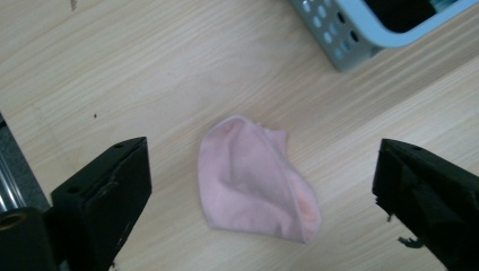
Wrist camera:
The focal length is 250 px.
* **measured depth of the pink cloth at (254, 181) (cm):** 19
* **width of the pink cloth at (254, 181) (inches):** 4
